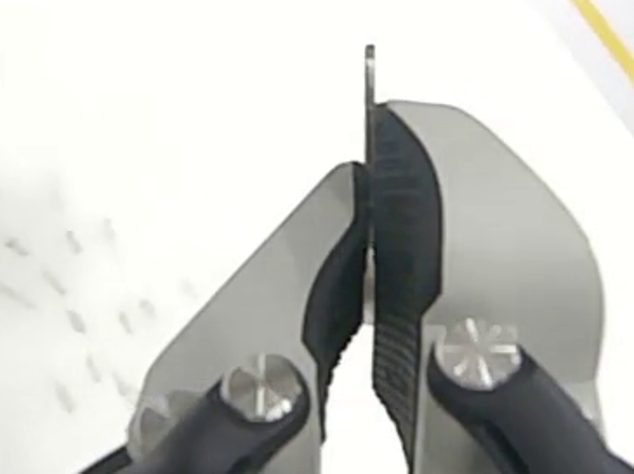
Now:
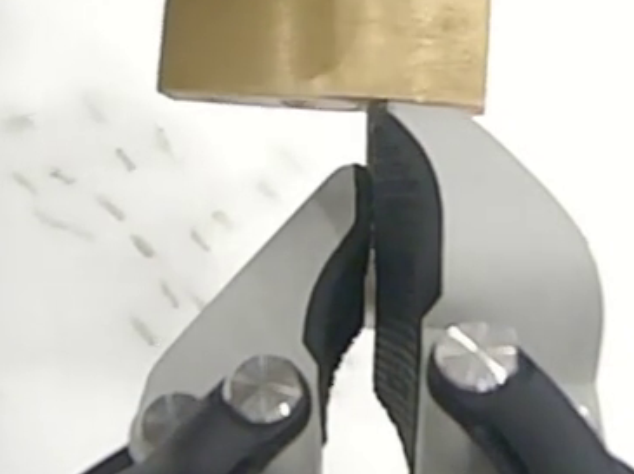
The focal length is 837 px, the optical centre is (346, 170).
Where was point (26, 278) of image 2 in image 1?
out of view
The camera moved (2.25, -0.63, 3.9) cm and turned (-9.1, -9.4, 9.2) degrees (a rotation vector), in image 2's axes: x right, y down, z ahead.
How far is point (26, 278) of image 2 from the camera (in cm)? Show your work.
Same point in image 1: out of view, so can't triangulate
Depth ≈ 22.1 cm
